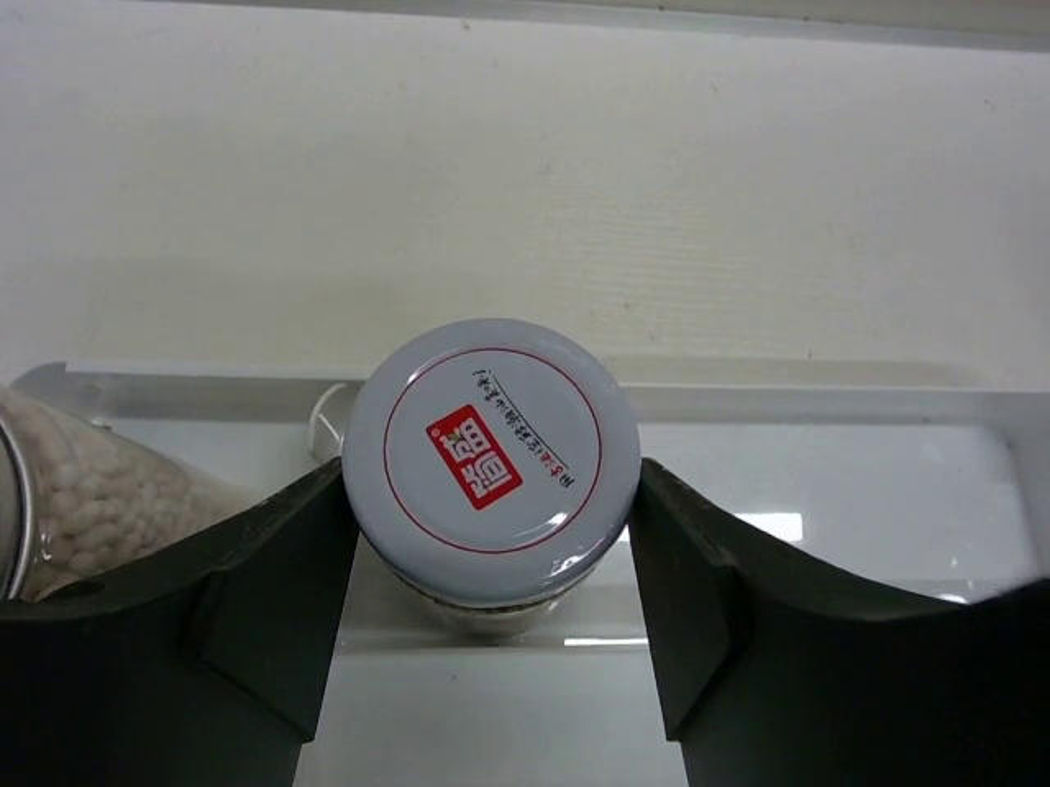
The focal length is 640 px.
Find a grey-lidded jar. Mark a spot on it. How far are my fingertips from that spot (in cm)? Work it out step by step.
Where the fingertips would meet: pixel (492, 474), depth ≈ 14.9 cm
Grey-lidded jar: pixel (494, 458), depth ≈ 13.1 cm
Ahead = object depth - fingertip depth = 13.1 - 14.9 = -1.8 cm
Right of the fingertips ≈ 0.1 cm
Down from the fingertips ≈ -0.5 cm
Distance = √(ahead² + right² + down²) = √((-1.8)² + 0.1² + (-0.5)²) = 1.9 cm
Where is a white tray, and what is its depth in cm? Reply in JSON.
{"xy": [916, 491], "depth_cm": 24.0}
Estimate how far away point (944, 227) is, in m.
0.28
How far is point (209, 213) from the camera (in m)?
0.25
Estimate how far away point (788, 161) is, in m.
0.28
